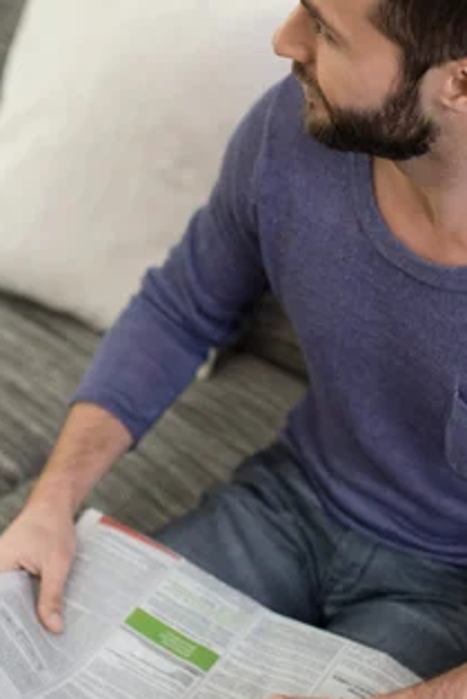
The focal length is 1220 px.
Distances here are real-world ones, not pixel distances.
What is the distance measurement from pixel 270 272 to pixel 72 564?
1.24ft

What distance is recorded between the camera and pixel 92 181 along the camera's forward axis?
5.79 feet

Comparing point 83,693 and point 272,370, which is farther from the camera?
point 272,370

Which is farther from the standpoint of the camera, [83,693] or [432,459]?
[432,459]

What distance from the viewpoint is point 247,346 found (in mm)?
1791

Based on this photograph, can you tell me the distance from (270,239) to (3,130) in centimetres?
74

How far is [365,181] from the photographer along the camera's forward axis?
4.00 ft

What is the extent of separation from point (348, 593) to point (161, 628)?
24 cm

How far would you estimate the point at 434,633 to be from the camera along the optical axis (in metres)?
1.21

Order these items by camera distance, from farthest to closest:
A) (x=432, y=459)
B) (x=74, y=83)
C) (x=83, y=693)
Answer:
(x=74, y=83) > (x=432, y=459) > (x=83, y=693)

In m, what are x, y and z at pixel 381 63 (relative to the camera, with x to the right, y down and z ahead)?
(0.12, -0.24, 1.04)

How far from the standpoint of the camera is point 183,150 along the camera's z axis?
1.70 metres

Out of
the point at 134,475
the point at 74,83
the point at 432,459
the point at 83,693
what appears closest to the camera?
the point at 83,693

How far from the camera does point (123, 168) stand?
1.74 meters

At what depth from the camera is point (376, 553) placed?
1.31 metres

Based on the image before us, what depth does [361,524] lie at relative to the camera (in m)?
1.33

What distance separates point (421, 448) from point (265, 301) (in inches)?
21.1

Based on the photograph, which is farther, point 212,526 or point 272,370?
point 272,370

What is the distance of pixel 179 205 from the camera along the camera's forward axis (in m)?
1.71

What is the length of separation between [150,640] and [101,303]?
730 millimetres

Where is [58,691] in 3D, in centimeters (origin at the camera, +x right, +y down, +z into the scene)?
(-15, 30, 106)

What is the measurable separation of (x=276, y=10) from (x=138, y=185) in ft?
0.99

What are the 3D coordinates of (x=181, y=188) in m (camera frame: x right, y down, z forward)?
(-0.07, -0.22, 1.71)
